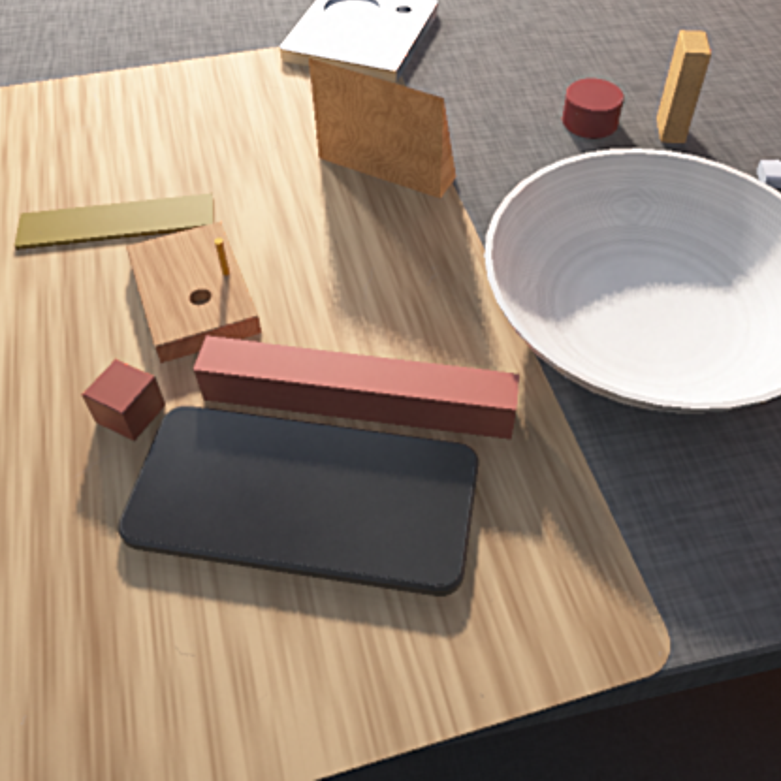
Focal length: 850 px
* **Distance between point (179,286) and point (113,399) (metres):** 0.08
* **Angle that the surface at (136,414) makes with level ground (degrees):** 89
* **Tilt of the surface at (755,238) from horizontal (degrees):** 45
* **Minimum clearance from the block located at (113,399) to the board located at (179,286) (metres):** 0.02
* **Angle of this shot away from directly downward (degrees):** 36
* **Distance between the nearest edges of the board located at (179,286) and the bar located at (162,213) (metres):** 0.01
